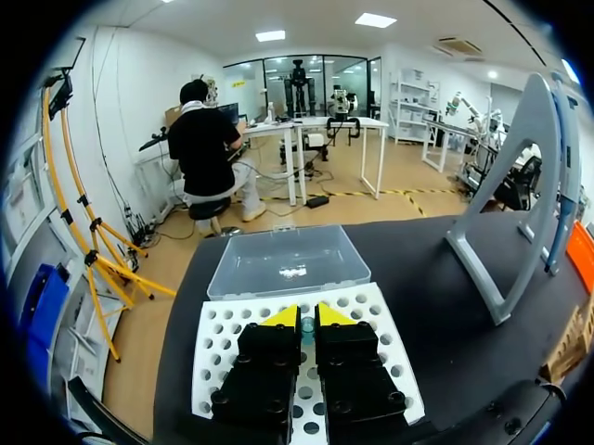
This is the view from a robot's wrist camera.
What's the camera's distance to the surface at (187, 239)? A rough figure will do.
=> 1.5 metres.
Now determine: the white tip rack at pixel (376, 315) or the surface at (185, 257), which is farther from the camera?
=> The surface at (185, 257).
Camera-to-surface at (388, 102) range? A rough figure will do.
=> 3.5 metres.
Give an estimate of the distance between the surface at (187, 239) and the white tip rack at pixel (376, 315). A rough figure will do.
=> 1.8 metres.
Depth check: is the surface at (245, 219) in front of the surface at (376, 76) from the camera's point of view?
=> Yep.
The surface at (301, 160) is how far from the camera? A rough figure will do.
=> 1.5 metres.
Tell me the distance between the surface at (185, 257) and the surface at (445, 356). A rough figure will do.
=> 1.6 metres.
